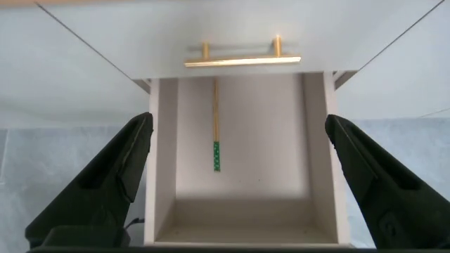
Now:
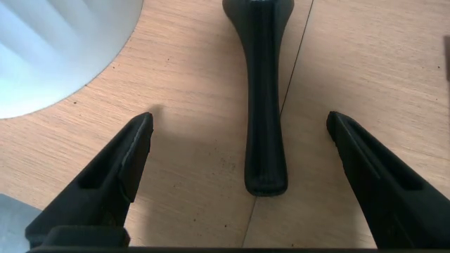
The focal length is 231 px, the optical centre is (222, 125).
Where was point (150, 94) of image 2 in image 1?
out of view
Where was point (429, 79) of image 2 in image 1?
out of view
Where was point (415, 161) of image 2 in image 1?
out of view
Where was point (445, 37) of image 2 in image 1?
out of view
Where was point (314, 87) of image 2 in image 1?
out of view
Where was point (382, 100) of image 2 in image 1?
out of view
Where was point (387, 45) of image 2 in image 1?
out of view
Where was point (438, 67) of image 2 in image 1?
out of view
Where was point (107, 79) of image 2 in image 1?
out of view
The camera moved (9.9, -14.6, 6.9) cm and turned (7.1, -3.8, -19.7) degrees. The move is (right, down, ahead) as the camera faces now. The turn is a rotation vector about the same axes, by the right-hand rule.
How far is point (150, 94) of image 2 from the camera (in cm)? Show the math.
Same point in image 1: out of view, so can't triangulate
Depth ≈ 15.0 cm
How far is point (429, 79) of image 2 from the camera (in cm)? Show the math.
Same point in image 1: out of view, so can't triangulate
Depth ≈ 14.6 cm
